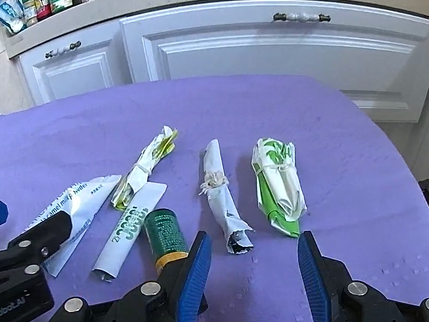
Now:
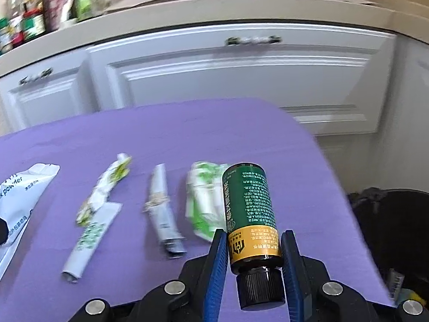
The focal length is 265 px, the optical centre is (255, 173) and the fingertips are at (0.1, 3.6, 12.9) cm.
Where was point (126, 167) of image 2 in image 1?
[171, 142]
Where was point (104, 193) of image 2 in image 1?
[146, 171]
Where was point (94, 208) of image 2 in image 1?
[133, 189]
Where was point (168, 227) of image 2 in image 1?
[232, 215]
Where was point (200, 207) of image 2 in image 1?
[274, 192]
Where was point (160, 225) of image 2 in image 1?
[225, 212]
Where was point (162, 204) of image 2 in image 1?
[222, 186]
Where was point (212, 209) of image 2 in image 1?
[288, 194]
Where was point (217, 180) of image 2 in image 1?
[288, 161]
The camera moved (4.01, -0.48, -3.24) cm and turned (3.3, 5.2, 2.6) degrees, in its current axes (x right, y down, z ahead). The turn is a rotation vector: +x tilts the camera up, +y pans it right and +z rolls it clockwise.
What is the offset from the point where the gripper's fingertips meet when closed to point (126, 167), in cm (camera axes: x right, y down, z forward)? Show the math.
Match in image 1: (171, 142)
Lens distortion: too large to triangulate
Depth by eye ≈ 26.6 cm
Right of the camera ≈ -14.1 cm
Down from the camera ≈ -0.6 cm
From the fingertips = (right, down, depth) − fingertips = (-14.1, -0.6, 26.6) − (0.1, 3.6, 12.9) = (-14.2, -4.2, 13.7) cm
Between the fingers? no
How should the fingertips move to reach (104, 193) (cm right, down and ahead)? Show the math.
Match in image 1: (146, 171)
Lens distortion: too large to triangulate
Depth by eye ≈ 23.6 cm
Right of the camera ≈ -15.2 cm
Down from the camera ≈ 2.1 cm
From the fingertips = (right, down, depth) − fingertips = (-15.2, 2.1, 23.6) − (0.1, 3.6, 12.9) = (-15.3, -1.5, 10.7) cm
Between the fingers? no
